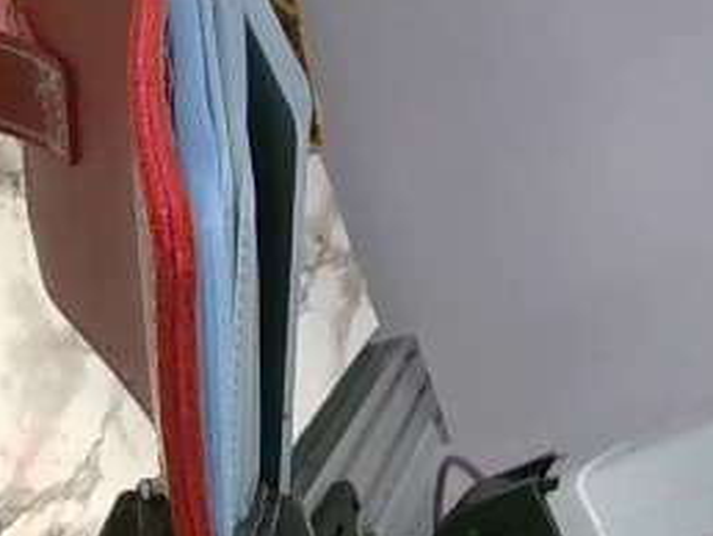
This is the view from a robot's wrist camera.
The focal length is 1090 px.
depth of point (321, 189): 0.754 m
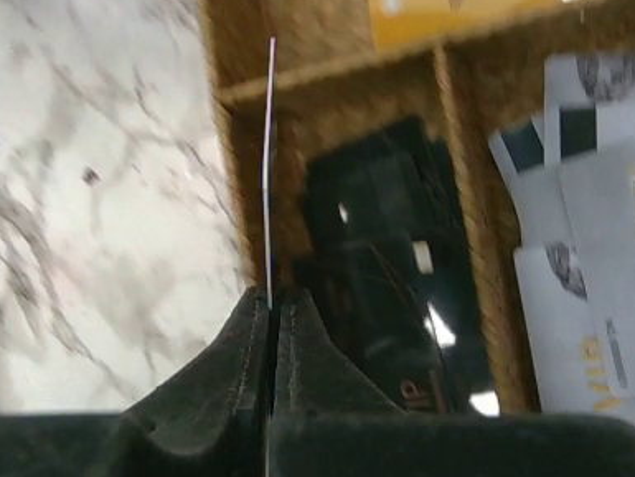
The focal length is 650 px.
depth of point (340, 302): 0.271 m
